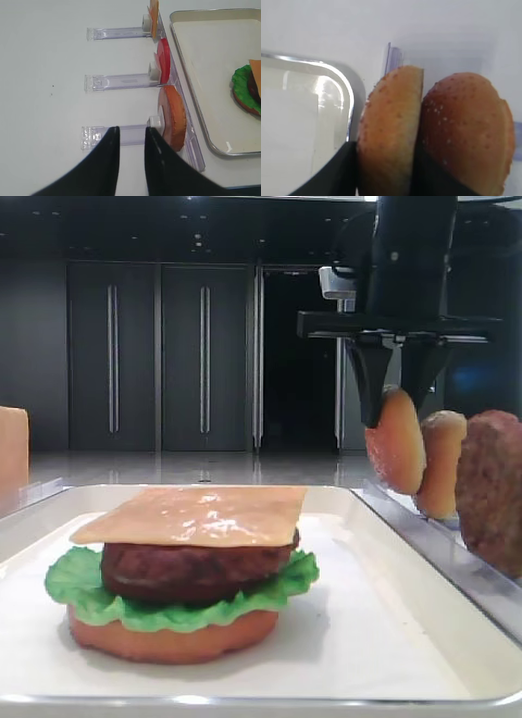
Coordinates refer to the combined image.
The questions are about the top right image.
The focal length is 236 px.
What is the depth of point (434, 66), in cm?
20.2
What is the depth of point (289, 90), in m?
0.203
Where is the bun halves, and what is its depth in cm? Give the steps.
Position in the image: (434, 140)
Opposite edges: (428, 92), (511, 162)
Span in the image = √((511 - 428)² + (162 - 92)²) = 109 px
Physical span ≈ 6.2 cm
Depth = focal length × physical span / span in the image = 236 × 6.2 / 109 = 13.4 cm
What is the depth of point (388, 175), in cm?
9.3
